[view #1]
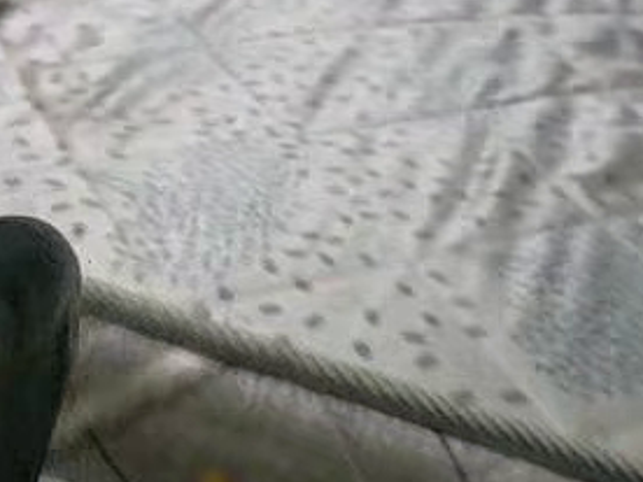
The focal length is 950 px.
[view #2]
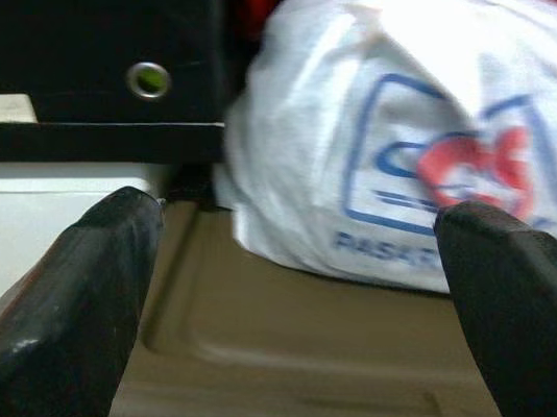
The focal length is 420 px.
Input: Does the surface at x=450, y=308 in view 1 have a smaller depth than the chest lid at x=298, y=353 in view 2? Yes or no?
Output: no
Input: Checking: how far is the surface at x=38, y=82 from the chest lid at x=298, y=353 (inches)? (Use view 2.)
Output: roughly 9.2 inches
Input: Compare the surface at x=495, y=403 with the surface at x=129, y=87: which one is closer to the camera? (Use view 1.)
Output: the surface at x=495, y=403
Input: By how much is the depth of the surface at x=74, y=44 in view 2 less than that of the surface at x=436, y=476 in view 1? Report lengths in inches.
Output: 2.1 inches
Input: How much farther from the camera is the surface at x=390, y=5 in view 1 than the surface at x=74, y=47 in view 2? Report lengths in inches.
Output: 12.6 inches
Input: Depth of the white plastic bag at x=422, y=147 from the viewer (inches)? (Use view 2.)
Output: roughly 10.3 inches
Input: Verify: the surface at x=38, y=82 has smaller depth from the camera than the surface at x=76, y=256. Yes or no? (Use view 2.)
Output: no
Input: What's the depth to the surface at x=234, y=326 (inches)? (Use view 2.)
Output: roughly 10.5 inches
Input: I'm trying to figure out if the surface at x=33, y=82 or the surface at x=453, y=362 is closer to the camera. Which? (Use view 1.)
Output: the surface at x=453, y=362
